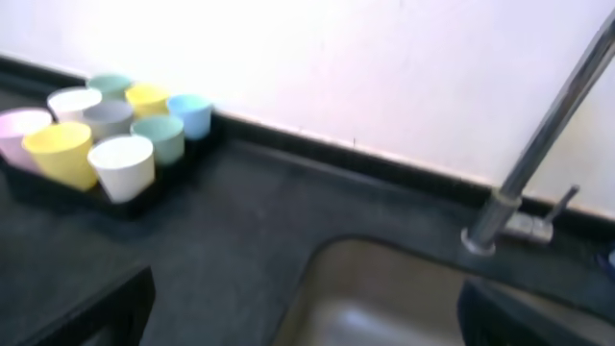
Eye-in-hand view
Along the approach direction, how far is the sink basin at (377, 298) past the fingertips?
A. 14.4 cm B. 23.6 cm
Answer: B
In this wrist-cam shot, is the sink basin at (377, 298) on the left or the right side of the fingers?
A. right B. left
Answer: A
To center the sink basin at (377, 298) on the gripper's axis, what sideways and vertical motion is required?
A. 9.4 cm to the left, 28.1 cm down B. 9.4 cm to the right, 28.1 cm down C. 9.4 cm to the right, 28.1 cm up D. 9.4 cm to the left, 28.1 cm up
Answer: B
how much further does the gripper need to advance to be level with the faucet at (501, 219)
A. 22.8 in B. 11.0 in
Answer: B
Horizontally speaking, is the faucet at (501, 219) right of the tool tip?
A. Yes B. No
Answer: A
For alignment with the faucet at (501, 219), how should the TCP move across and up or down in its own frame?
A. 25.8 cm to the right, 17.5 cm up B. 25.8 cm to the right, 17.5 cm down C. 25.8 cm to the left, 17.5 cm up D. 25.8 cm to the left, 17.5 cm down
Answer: B
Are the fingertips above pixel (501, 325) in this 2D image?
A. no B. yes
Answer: B
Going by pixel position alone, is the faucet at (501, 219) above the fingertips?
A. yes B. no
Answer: A
